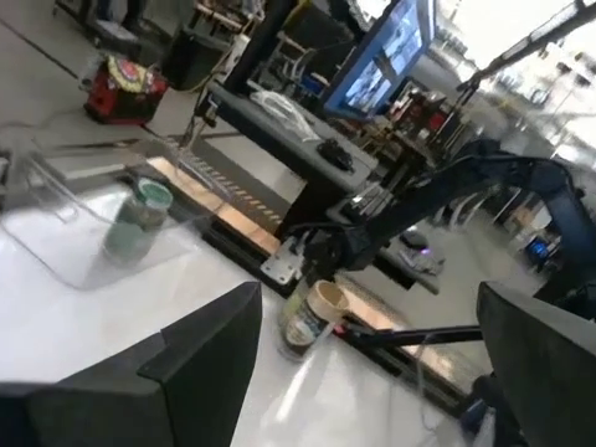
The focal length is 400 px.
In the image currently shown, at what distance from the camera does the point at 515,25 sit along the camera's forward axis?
422.0 cm

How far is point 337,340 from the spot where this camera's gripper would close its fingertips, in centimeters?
60.7

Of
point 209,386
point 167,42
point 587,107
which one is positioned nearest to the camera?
point 209,386

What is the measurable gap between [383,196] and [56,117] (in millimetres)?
2432

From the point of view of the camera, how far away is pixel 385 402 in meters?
0.614

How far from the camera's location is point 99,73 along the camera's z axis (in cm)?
295.8

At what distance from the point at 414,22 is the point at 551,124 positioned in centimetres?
422.0

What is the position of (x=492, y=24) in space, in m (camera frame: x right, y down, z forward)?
(2.187, -2.244, 4.331)

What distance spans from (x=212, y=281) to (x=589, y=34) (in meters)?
5.281

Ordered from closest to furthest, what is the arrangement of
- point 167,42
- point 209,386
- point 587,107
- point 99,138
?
point 209,386 < point 99,138 < point 587,107 < point 167,42

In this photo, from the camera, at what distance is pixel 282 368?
55.8 cm

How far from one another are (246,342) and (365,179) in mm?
1160

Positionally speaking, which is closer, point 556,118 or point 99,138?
point 99,138

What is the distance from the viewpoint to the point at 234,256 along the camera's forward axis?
2.350ft

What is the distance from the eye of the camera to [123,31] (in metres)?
4.808

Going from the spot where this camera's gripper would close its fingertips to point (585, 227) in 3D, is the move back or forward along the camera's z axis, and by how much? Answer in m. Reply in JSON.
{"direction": "forward", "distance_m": 0.345}

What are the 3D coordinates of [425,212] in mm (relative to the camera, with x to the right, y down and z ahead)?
(192, -16, 591)

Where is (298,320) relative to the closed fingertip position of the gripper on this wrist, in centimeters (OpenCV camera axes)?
(-1.8, 11.7, 45.7)

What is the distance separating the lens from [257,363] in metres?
0.540

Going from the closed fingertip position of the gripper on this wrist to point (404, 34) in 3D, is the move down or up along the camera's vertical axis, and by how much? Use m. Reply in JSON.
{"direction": "up", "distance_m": 0.604}

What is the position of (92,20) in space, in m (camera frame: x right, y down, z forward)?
(-2.227, -2.214, 4.593)

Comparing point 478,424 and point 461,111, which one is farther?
point 461,111

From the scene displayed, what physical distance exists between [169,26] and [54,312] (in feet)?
17.262

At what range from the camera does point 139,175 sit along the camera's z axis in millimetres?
739

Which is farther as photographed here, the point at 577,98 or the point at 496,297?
the point at 577,98

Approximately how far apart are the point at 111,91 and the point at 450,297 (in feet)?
10.455

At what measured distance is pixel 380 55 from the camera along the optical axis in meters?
1.155
